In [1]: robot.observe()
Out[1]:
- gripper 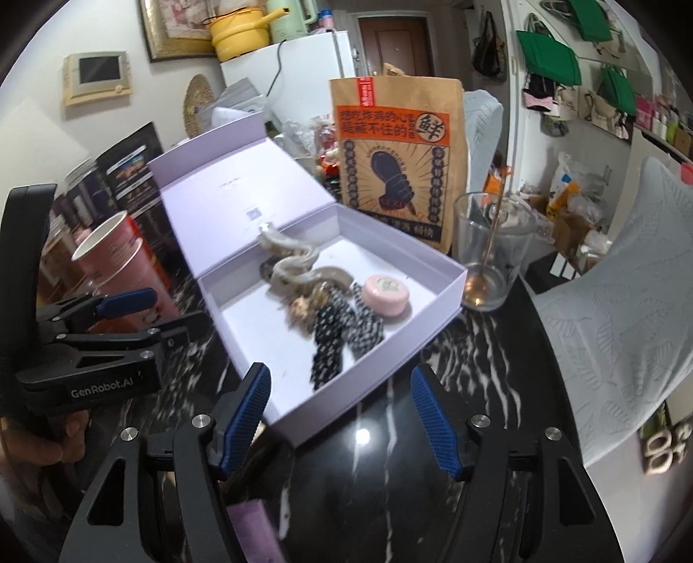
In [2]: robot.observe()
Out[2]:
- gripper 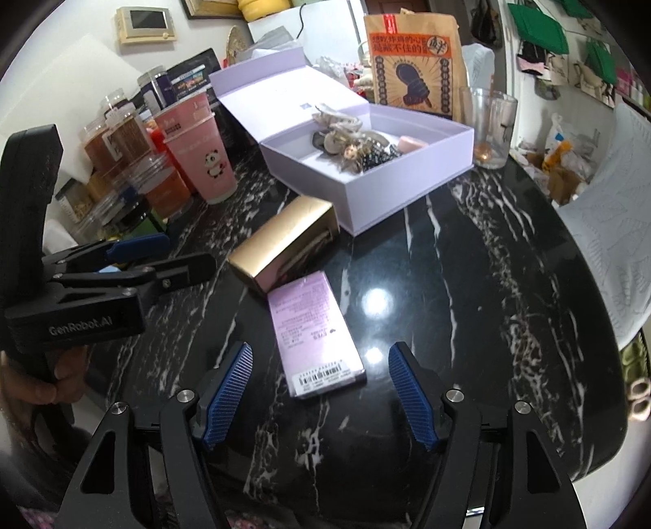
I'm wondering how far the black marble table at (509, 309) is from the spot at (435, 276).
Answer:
7.0 cm
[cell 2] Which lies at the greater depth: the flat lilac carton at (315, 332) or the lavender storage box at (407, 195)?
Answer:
the lavender storage box
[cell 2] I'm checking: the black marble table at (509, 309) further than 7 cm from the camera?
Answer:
yes
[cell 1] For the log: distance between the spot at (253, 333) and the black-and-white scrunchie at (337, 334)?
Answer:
11.0 cm
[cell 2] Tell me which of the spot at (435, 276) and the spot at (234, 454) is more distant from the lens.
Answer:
the spot at (435, 276)
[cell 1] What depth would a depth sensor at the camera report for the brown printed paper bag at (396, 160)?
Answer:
28.3 cm
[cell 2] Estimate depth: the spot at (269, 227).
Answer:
21.4 cm
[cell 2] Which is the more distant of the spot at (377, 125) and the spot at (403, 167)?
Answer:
the spot at (377, 125)
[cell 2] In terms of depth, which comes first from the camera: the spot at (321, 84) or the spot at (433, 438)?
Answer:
the spot at (433, 438)
